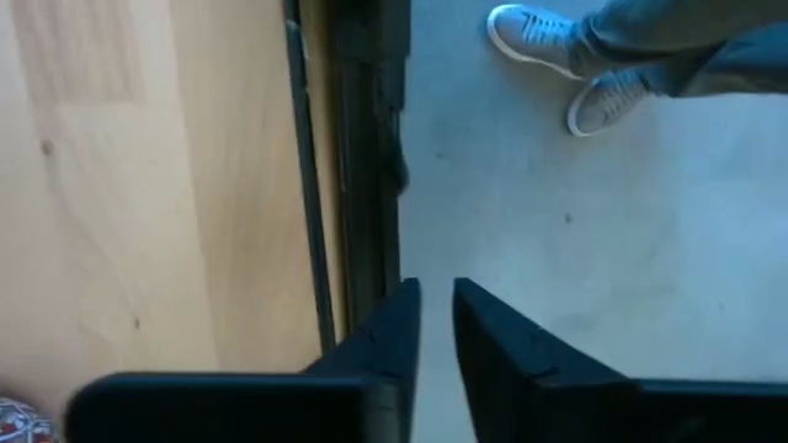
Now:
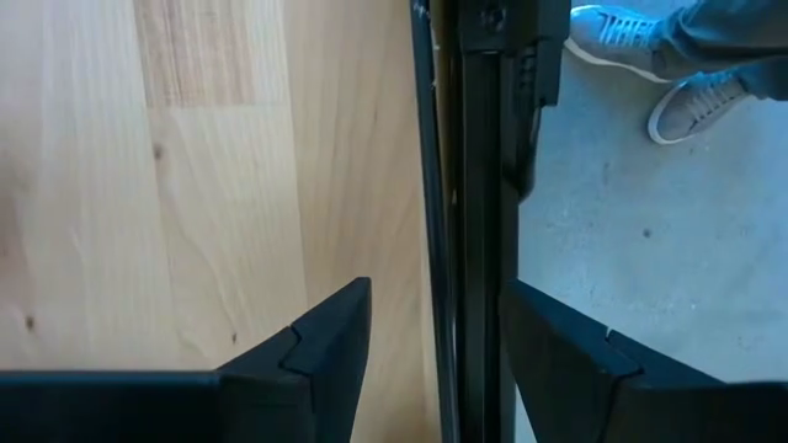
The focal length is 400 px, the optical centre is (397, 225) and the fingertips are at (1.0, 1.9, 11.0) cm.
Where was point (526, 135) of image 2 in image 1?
[390, 137]
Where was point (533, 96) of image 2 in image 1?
[385, 104]
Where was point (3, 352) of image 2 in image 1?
out of view
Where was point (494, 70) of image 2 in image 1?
[369, 77]
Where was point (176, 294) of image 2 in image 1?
[77, 286]
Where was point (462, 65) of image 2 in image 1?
[342, 71]
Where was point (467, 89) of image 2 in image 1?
[343, 95]
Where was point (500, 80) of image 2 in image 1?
[372, 86]
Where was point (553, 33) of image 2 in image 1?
[394, 52]
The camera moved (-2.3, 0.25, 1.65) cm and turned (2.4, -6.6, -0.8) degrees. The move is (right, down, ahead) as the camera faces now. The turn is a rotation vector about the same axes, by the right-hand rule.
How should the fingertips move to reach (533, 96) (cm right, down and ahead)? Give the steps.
Same point in image 1: (385, 104)
Lens distortion: small
Without the rotation = (385, 104) rotated by (-2.4, 6.6, 0.8) degrees = (433, 122)
Shift in x = 433 − 533 = -100 px
Pixels from centre = 433 − 397 = 36 px
Depth = (focal length × move right − pixels from centre × move ahead) / shift = (400 × (-2.3) − 36 × 1.65) / (-100) = (-920 − 59.4) / (-100) = -979.4 / (-100) = 9.8 cm
Right of the camera = (x − centre x) × depth / focal length = (533 − 397) × 9.8 / 400 = 3.3 cm
Down from the camera = (y − centre y) × depth / focal length = (96 − 225) × 9.8 / 400 = -3.2 cm
Offset = (right, down, depth) − fingertips = (3.3, -3.2, 9.8) − (1.0, 1.9, 11.0) = (2.3, -5.1, -1.2) cm
Would the fingertips close on that exact spot? no
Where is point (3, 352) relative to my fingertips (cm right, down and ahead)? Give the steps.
Same point in image 1: out of view, so can't triangulate
Estimated depth ≈ 13.5 cm
Right of the camera ≈ -13.5 cm
Down from the camera ≈ 4.3 cm
Offset = (right, down, depth) − fingertips = (-13.5, 4.3, 13.5) − (1.0, 1.9, 11.0) = (-14.5, 2.4, 2.5) cm
Would the fingertips close on that exact spot? no
